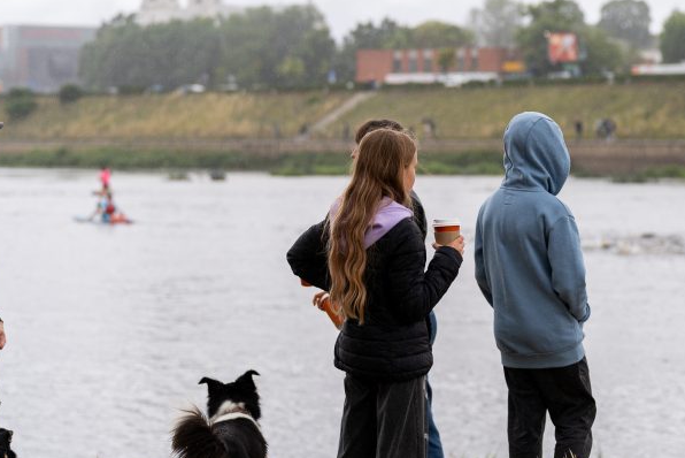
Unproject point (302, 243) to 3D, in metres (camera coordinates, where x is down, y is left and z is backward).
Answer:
(0.06, 0.18, -6.05)

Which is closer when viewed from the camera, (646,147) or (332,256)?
(332,256)

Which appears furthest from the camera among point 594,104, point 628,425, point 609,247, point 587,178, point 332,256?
point 594,104

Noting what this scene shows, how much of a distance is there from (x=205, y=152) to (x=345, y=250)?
74.6 meters

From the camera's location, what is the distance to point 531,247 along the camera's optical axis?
648cm

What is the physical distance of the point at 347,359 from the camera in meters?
5.82

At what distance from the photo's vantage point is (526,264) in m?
6.51

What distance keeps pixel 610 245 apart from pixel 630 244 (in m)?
0.47

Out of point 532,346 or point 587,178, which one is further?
point 587,178

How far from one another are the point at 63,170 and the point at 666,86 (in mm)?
34304

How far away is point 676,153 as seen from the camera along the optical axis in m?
62.5

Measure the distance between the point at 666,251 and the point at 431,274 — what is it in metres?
27.0

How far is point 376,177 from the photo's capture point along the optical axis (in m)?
5.74

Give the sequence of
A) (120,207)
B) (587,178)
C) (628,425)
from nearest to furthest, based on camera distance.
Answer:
(628,425) < (120,207) < (587,178)

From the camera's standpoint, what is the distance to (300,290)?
27.1 meters

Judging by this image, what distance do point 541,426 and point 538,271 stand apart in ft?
2.65

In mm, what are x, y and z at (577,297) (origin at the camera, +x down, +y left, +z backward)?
(322, -1107, -6384)

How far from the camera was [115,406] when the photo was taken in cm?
1556

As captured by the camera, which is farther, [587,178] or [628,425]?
[587,178]

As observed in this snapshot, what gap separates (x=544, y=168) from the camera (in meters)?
6.56

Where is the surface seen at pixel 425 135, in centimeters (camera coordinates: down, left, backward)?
(-513, -457, -7469)

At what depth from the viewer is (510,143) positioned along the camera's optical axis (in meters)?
6.58

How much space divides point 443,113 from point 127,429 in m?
66.8
